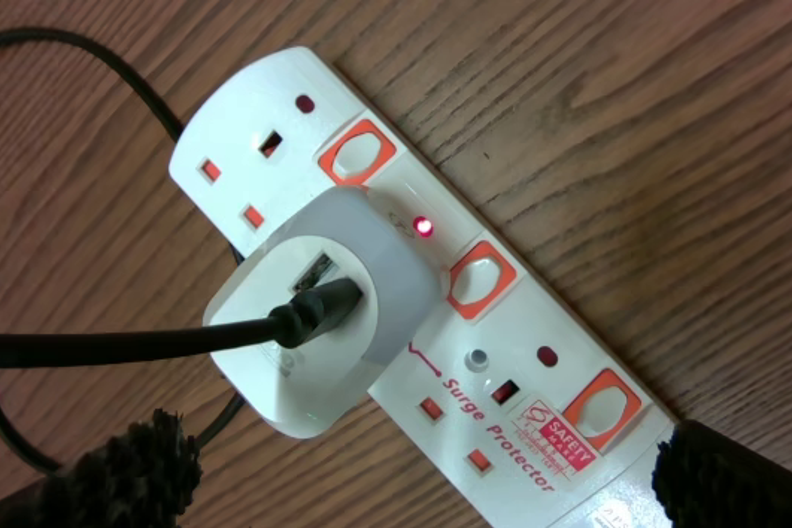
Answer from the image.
### How far forward is the white adapter @ (302, 382), measured from the fingertips along where the gripper points?
A: 5.4 centimeters
B: 2.9 centimeters
B

### From the jaws, how far left or right is the white adapter @ (302, 382)?
A: 3.4 centimeters right
B: 3.4 centimeters left
B

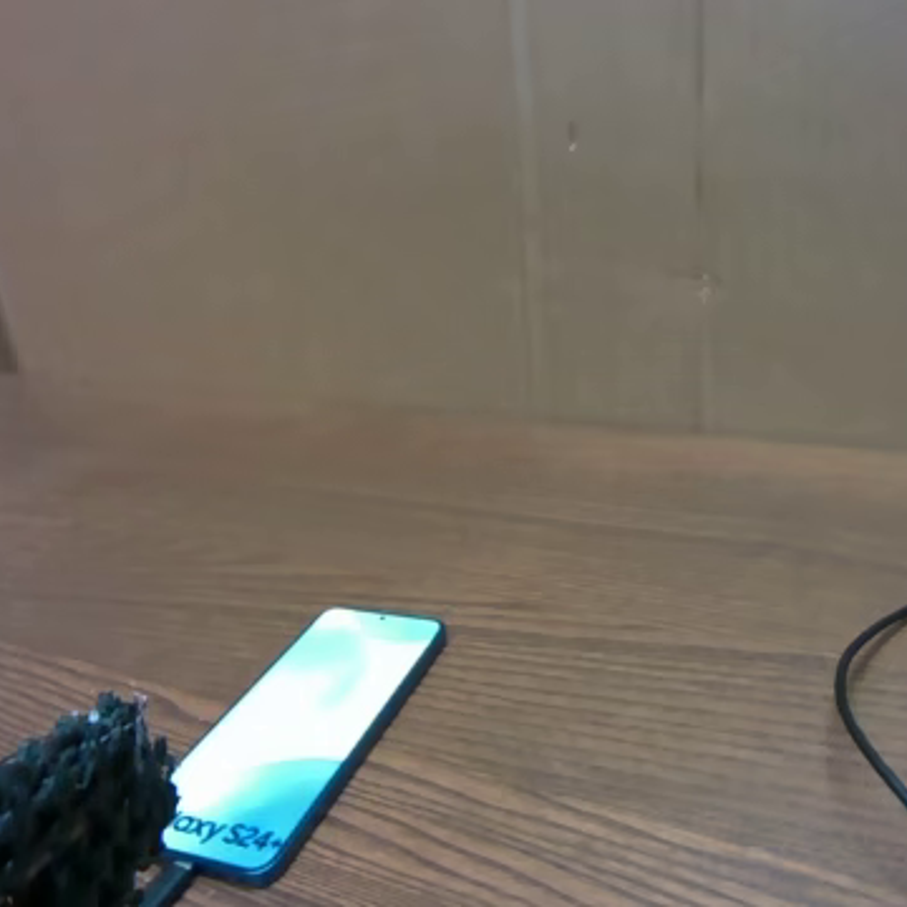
### How far forward is the phone @ (260, 779), measured from the fingertips along where the gripper points?
A: 8.6 centimeters
B: 17.9 centimeters
C: 37.3 centimeters
D: 77.9 centimeters
B

### From the jaws, how far left or right is the phone @ (260, 779)?
A: 13.2 centimeters left
B: 13.2 centimeters right
A

